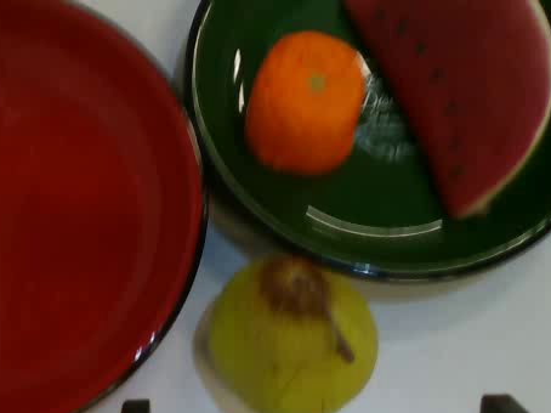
In image coordinates where y increases downward, which object has the smaller y value: the pear or the orange near (306,97)?
Answer:
the orange
Compared with the right side of the image, does the left side show more or less of the green plate near (371,219)?
Answer:
less
